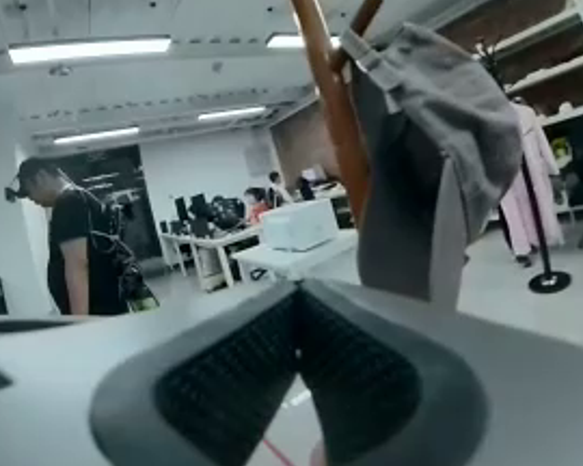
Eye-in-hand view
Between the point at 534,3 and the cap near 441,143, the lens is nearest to the cap near 441,143.
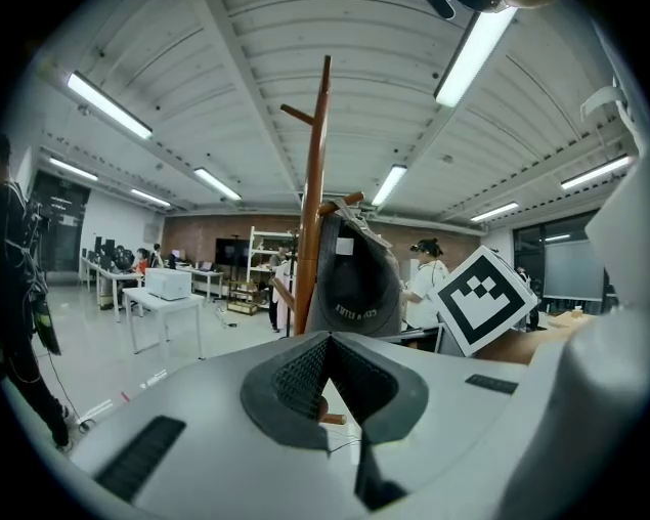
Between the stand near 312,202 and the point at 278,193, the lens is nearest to the stand near 312,202.
